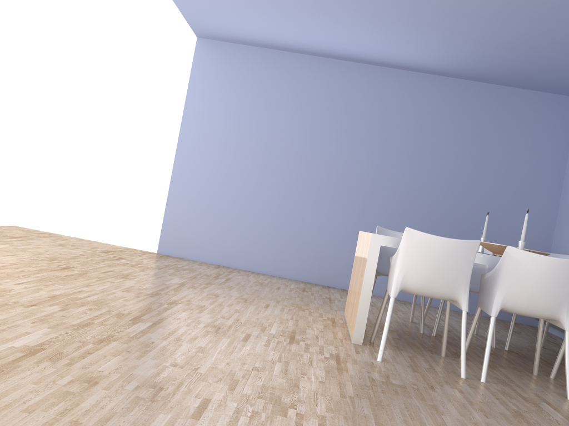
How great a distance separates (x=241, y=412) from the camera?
1.77 metres

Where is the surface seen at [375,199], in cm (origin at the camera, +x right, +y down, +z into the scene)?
(109, -16, 585)

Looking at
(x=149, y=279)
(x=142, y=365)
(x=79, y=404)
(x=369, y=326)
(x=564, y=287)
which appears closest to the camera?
(x=79, y=404)

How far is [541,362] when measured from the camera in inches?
144

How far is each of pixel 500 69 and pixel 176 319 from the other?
4365mm

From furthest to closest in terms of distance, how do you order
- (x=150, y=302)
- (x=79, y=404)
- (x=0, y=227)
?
(x=0, y=227), (x=150, y=302), (x=79, y=404)

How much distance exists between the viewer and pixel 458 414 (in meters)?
2.18

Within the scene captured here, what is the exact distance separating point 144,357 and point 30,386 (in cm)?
56

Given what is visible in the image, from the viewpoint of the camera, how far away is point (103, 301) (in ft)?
10.0

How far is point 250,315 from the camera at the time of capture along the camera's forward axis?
3.42 metres

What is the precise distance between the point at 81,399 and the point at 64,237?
4.75 metres

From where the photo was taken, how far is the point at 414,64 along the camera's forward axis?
5592mm

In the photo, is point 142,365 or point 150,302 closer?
point 142,365

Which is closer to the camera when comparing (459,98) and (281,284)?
(281,284)

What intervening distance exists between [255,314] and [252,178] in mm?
2709

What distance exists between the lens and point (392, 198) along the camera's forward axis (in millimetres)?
5836

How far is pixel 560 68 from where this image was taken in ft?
16.3

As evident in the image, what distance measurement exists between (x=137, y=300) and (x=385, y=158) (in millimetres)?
3603

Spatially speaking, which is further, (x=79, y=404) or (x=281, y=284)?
(x=281, y=284)

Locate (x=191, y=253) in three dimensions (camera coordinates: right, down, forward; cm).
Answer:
(-113, 50, 600)

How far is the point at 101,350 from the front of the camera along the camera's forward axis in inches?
84.6

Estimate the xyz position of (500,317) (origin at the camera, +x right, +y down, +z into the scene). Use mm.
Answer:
(2512, 1209, 5720)

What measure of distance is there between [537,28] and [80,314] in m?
4.19
